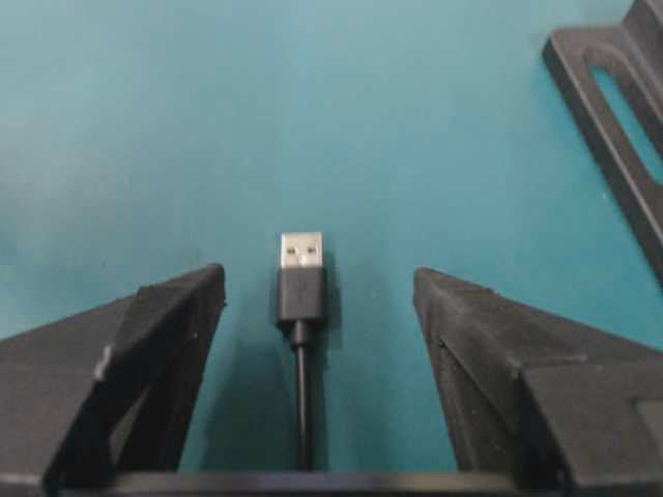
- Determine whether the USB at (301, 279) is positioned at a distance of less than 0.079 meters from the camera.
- no
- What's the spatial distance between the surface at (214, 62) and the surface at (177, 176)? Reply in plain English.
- About 0.06 meters.
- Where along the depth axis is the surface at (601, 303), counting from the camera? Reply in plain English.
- It's 0.20 meters away.
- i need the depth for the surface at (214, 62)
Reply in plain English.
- Around 0.24 meters.
